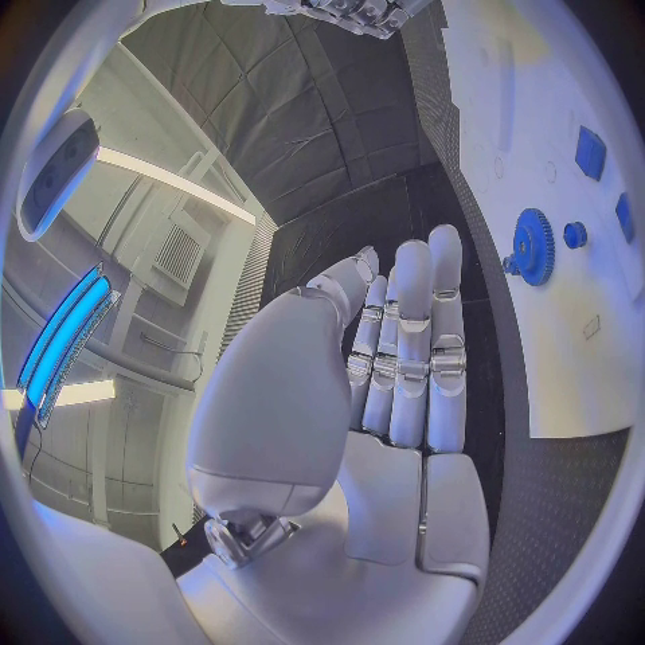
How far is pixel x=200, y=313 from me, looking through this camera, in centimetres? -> Around 175.0 centimetres.
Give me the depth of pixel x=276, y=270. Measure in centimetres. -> Around 127.6 centimetres.
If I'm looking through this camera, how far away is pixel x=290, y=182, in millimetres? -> Around 1195 millimetres.
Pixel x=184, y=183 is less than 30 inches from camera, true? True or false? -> False.
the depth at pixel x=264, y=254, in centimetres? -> Around 142.5 centimetres.
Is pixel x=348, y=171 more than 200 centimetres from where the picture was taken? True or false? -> False.
